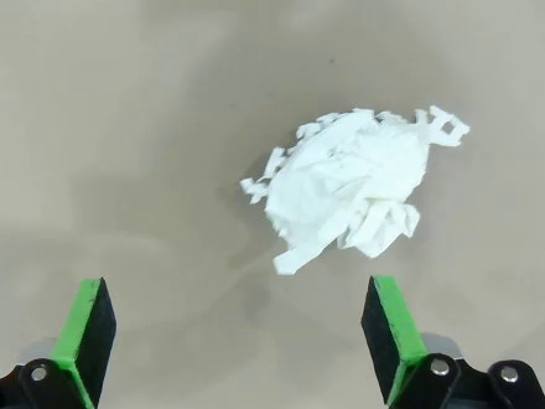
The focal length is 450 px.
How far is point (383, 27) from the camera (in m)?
0.17
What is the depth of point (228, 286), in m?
0.21
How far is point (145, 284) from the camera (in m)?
0.21
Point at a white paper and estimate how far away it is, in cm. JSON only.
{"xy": [342, 184], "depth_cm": 15.9}
